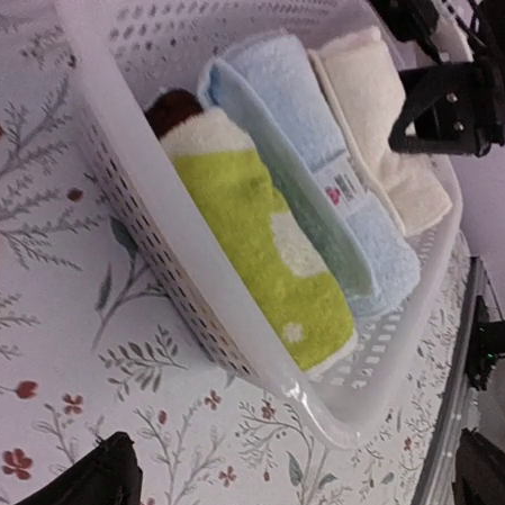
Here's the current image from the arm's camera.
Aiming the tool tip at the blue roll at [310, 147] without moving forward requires 1 cm to the right and 6 cm up.
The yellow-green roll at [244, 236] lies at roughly 15 cm from the camera.
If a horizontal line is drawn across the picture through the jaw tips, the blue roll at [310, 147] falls above it.
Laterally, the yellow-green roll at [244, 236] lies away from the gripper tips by 2 cm to the left.
